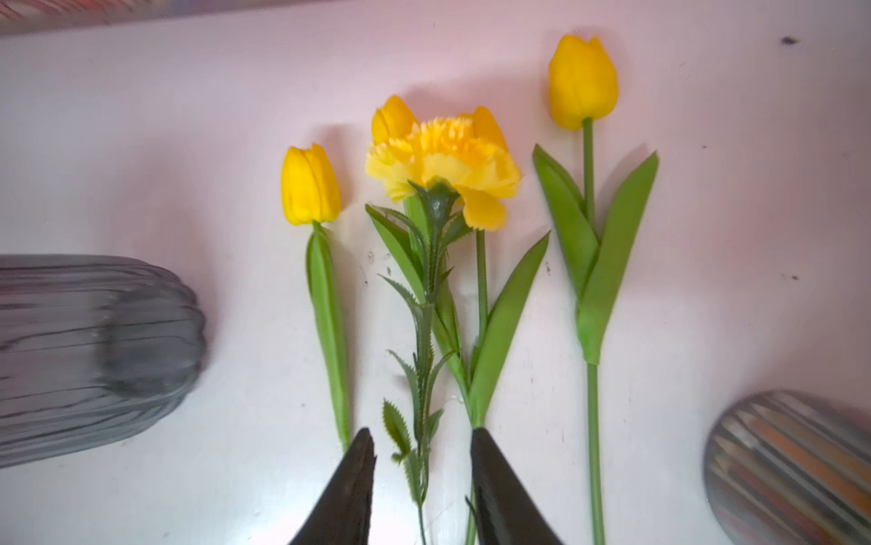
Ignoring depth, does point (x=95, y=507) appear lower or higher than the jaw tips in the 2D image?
Lower.
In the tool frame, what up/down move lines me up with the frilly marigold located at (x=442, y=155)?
7.2 centimetres up.
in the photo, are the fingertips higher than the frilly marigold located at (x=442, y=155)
No.
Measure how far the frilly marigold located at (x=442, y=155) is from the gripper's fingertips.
10.0 centimetres.
